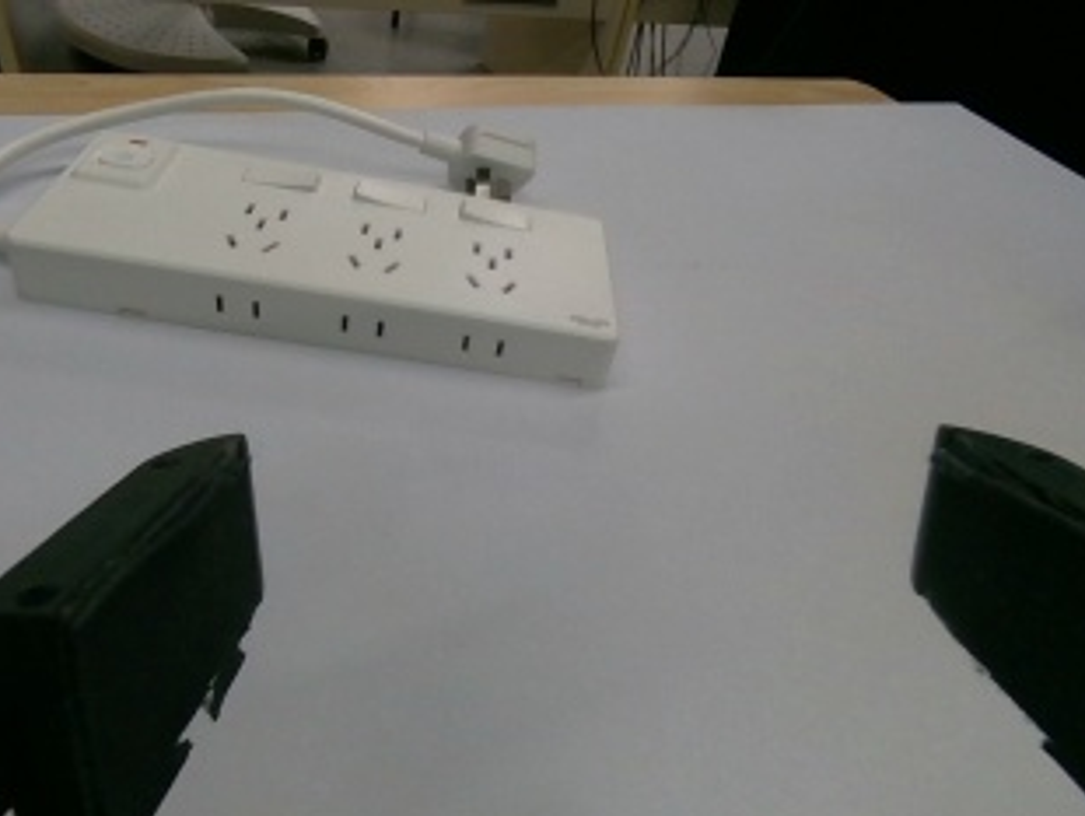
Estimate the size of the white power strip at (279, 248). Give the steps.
Physical size ≈ 21.0 cm
Opposite edges: (34, 209), (611, 302)
Apparent size = √((611 - 34)² + (302 - 209)²) = 584 px
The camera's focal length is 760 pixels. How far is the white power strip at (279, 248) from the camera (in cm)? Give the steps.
Distance = focal length × physical size / apparent size = 760 × 21.0 / 584 = 27.3 cm
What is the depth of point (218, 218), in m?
0.282
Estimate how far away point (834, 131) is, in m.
0.552
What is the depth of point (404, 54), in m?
2.234
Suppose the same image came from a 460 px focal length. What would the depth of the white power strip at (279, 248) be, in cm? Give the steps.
Distance = focal length × physical size / apparent size = 460 × 21.0 / 584 = 16.5 cm
